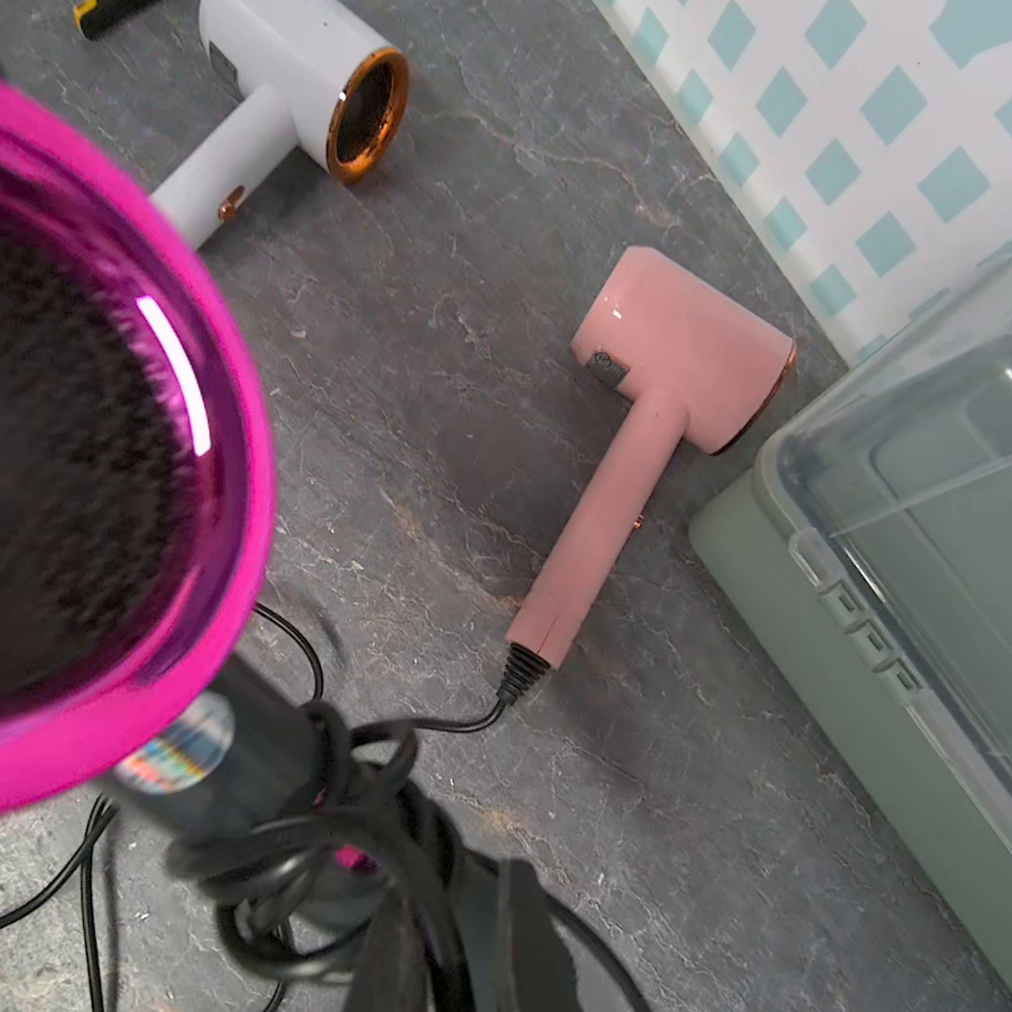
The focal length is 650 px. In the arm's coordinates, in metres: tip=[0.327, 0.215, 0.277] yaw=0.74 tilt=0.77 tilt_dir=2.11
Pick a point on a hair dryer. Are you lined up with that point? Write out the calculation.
Hair dryer: pixel (320, 78)
Where the gripper would land if lowered straight down: (449, 933)
Gap right in the picture ≈ -0.040 m
Gap up in the picture ≈ 0.368 m
Picture right, in the arm's axes = (cos(yaw), sin(yaw)) = (cos(0.74), sin(0.74)) = (0.738, 0.674)
Picture up, in the arm's axes = (-sin(yaw), cos(yaw)) = (-0.674, 0.738)
Move = gap right × picture right + gap up × picture up = -0.040 × (0.738, 0.674) + 0.368 × (-0.674, 0.738) = (-0.278, 0.245) m
Goal = tip + move = (0.327, 0.215) + (-0.278, 0.245) = (0.049, 0.460) m
Length of the move = √((-0.278)² + 0.245²) = 0.371 m
Lined up (within 0.02 m)? 0.371 ≥ 0.02, so no
